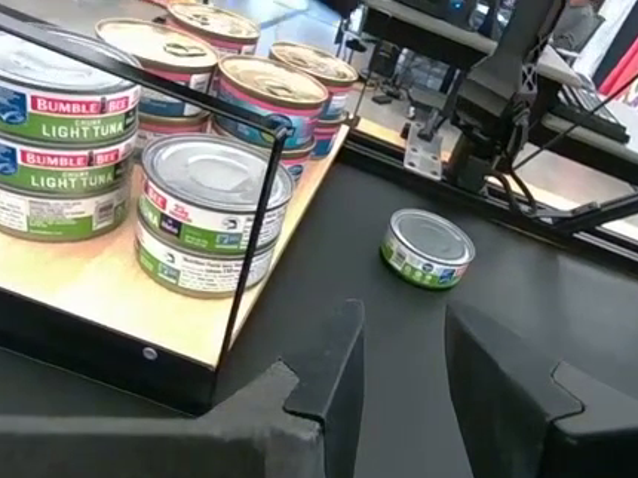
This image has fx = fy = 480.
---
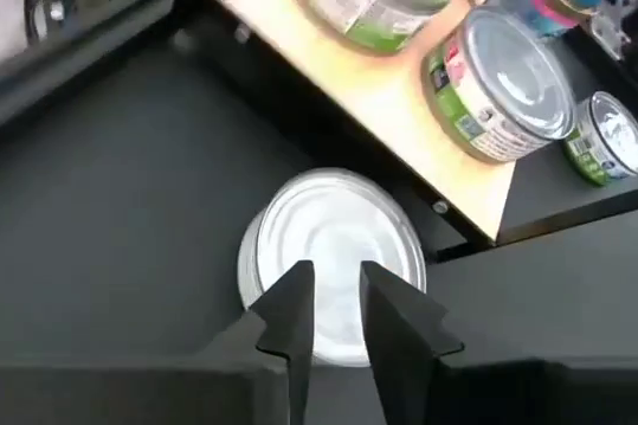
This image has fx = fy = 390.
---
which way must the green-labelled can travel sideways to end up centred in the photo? left
